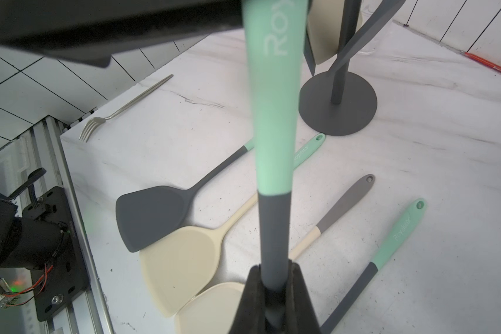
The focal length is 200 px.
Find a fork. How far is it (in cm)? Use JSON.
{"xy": [94, 122], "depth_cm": 43.0}
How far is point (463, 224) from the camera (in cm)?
25.9
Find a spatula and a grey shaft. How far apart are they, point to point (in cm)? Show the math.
Spatula: at (151, 210), depth ~ 30.3 cm
Grey shaft: at (360, 187), depth ~ 29.5 cm
Offset in the image plane ~ 32.1 cm
Depth offset = 30.3 - 29.5 = 0.8 cm
Straight-line distance = sqrt(offset in the image plane**2 + depth offset**2) = sqrt(32.1**2 + 0.8**2) = 32.1 cm
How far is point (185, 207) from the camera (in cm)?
31.8
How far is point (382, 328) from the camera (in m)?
0.230
